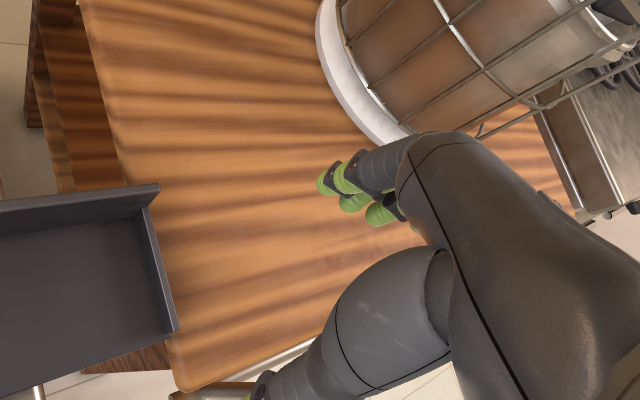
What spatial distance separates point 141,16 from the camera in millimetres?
535

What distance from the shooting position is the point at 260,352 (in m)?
0.48

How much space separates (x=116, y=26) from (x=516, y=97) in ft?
1.76

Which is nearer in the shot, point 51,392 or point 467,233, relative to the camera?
point 467,233

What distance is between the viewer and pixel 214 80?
0.57 metres

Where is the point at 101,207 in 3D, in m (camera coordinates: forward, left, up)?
(0.372, 0.195, -0.007)

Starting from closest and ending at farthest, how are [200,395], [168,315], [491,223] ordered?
[491,223]
[168,315]
[200,395]

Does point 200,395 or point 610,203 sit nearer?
point 200,395

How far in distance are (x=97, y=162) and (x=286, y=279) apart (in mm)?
513

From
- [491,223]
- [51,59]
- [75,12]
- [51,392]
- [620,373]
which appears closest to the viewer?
[620,373]

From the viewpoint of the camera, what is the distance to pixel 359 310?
104 mm

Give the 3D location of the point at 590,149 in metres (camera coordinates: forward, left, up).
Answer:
(1.209, -0.785, 0.147)

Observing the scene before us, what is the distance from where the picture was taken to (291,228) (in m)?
0.56

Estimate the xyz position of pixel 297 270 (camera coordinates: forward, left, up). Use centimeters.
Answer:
(54.6, 2.9, -9.2)

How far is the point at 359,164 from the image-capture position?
0.577 feet

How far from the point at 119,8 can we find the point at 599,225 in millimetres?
3064

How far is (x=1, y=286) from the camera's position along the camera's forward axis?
0.35 m

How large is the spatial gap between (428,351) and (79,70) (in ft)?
3.16

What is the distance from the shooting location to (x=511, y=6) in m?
0.52

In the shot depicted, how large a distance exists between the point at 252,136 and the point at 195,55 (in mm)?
132

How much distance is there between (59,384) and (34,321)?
0.87 meters

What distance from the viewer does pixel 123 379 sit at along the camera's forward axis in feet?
3.70

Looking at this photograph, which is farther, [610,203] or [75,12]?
[610,203]
